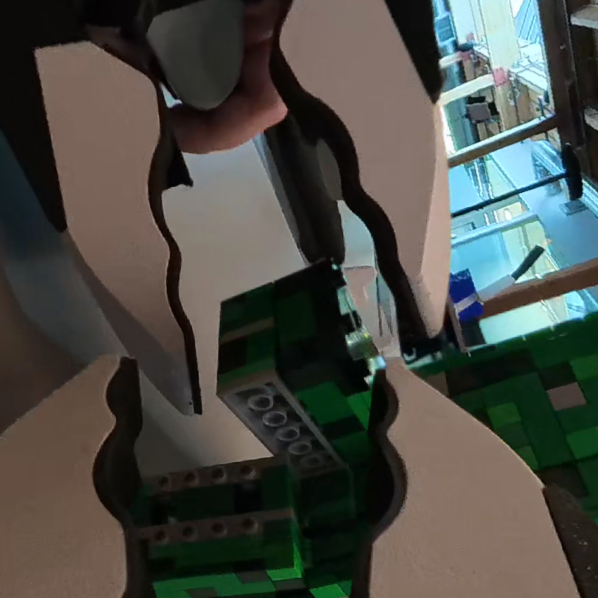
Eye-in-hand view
Can you tell me which is farther away, the surface at (19, 542) or the surface at (89, 298)?
the surface at (89, 298)
What distance separates the surface at (297, 288) from the surface at (142, 501)? A rough figure will do.
7 centimetres
How far off is the surface at (297, 288) from whoever took this picture? A rough figure will do.
16 centimetres
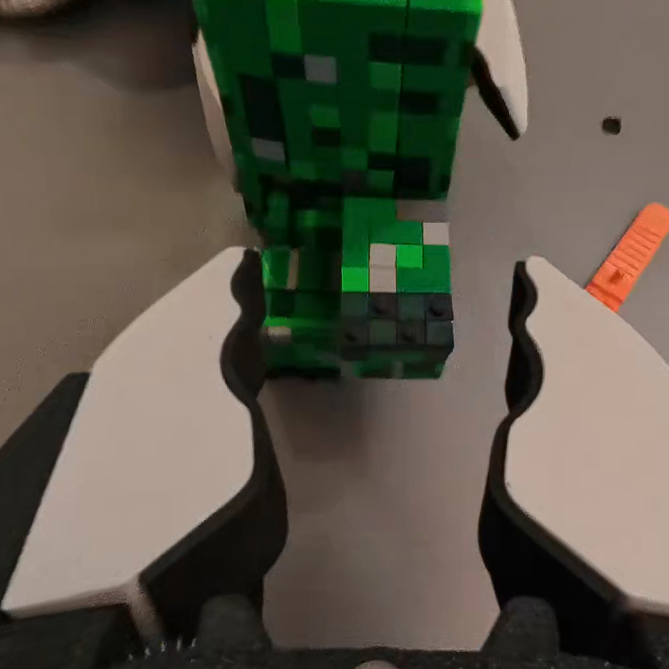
Can you tell me which is farther away, the surface at (62, 29) or the surface at (190, 494)?
the surface at (62, 29)
What distance separates the surface at (276, 248) from the surface at (62, 29)? A rough figure will do.
23 centimetres
How far off is the surface at (659, 172) from whoever took this picture? A rough figure will do.
27 centimetres
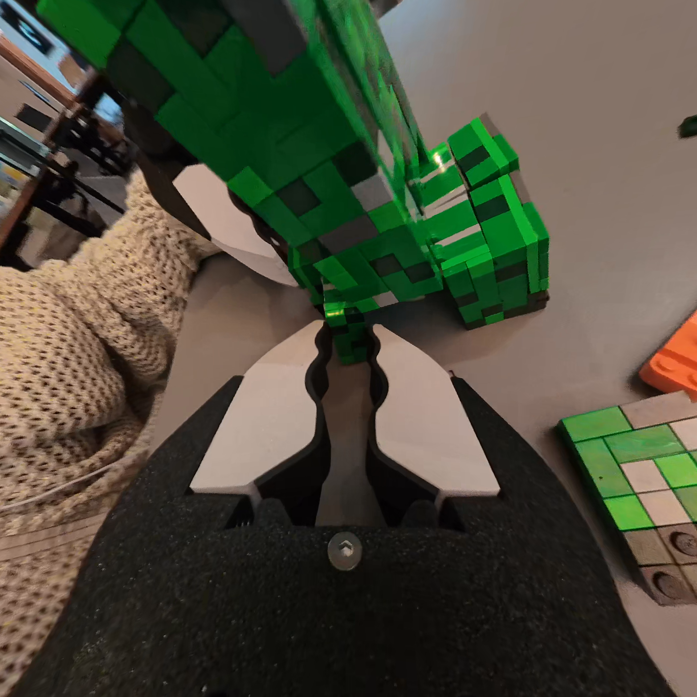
Can you tell me which is farther away, the surface at (44, 135) or the surface at (509, 212)?
the surface at (44, 135)
What distance separates the surface at (272, 470) from the surface at (345, 272)? A rough figure will do.
6 centimetres
How far off is the surface at (289, 449) from whoever took this picture? A rough figure will do.
7 centimetres
